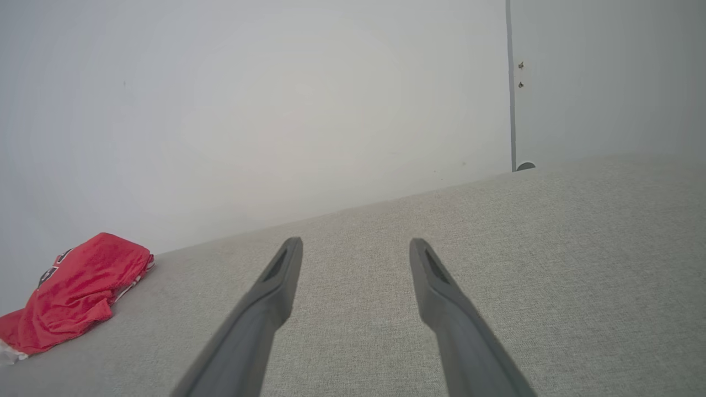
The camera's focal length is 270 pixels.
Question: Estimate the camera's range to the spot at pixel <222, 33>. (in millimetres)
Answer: 510 mm.

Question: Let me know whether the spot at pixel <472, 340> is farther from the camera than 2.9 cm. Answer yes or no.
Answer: Yes.

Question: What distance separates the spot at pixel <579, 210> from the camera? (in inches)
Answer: 11.4 in.

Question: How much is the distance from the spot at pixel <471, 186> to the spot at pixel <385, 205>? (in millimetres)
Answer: 133 mm.

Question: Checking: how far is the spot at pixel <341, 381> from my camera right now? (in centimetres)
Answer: 20.5 cm.

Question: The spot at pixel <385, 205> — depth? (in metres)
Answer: 0.430 m.

